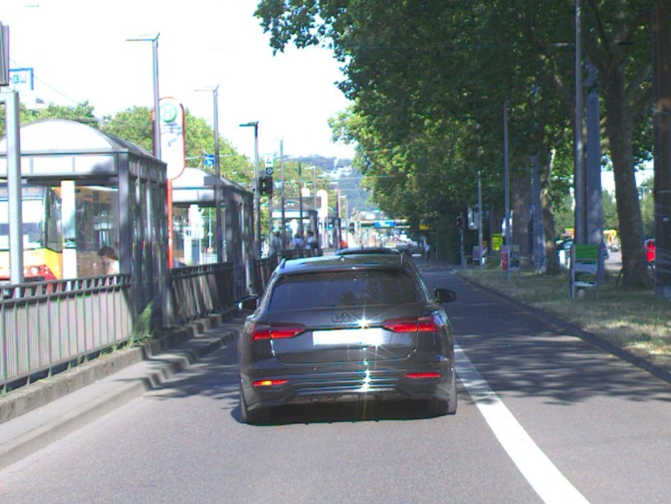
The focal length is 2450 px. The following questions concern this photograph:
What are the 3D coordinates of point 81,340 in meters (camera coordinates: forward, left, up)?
(25.50, 2.64, -0.92)

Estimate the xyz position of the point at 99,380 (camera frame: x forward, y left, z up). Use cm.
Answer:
(2568, 247, -134)

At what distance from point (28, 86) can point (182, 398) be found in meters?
4.36

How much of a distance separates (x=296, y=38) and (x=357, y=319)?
82.8 ft

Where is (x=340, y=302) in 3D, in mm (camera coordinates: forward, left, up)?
(19978, -42, -413)

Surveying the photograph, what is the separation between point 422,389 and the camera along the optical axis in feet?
65.3

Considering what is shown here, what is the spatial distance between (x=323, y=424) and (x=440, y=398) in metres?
1.46

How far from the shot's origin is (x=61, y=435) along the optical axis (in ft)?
64.5

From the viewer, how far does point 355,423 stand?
2087 cm

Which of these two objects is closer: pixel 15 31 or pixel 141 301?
pixel 15 31

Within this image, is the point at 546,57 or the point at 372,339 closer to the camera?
the point at 372,339

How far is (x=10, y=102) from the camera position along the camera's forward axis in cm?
2363

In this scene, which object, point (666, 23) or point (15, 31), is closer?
point (15, 31)

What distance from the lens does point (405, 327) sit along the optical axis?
19.9 m

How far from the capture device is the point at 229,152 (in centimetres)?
5189

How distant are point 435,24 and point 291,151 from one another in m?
12.5

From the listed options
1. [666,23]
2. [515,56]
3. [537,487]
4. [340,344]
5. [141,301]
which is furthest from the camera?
[515,56]

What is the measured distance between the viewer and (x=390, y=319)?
65.0ft

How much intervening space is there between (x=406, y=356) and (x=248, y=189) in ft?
109

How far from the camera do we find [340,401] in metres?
19.8

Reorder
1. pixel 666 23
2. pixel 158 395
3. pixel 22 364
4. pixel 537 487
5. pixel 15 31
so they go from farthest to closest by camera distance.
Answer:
pixel 666 23 > pixel 158 395 > pixel 15 31 > pixel 22 364 > pixel 537 487

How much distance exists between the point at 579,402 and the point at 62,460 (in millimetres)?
6089

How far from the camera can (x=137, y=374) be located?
28842mm
